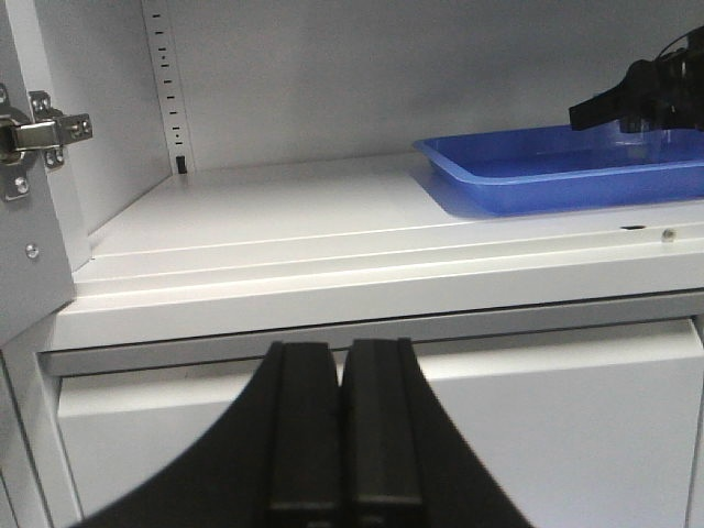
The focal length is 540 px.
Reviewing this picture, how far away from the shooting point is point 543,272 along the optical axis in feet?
1.080

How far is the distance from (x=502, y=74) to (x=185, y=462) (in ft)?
2.425

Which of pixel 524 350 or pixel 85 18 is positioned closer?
pixel 524 350

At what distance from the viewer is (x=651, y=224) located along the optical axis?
14.11 inches

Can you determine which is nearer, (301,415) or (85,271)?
(301,415)

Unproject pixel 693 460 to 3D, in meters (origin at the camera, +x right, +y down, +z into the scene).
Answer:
(0.244, 0.153, 0.377)

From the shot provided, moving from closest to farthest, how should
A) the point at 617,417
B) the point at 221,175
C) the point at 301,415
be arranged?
1. the point at 301,415
2. the point at 617,417
3. the point at 221,175

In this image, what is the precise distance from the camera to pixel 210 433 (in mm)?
82

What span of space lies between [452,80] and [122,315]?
554 mm

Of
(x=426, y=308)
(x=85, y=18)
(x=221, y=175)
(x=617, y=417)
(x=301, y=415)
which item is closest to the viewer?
(x=301, y=415)

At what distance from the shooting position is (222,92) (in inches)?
28.06

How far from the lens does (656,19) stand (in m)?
0.724

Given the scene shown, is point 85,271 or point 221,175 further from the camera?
point 221,175

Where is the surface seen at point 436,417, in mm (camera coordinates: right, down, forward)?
(16, 29, 90)

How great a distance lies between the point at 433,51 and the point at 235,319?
523mm

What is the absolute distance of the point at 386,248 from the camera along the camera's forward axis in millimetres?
369

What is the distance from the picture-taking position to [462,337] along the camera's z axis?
0.343 meters

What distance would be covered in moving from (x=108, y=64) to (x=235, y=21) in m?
0.211

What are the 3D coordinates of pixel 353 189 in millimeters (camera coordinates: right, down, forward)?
(13, -50, 551)

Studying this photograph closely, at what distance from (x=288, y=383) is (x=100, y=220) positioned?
1.407ft

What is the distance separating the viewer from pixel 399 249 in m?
0.363

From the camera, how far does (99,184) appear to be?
1.579ft

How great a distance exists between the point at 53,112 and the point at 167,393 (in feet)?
0.628
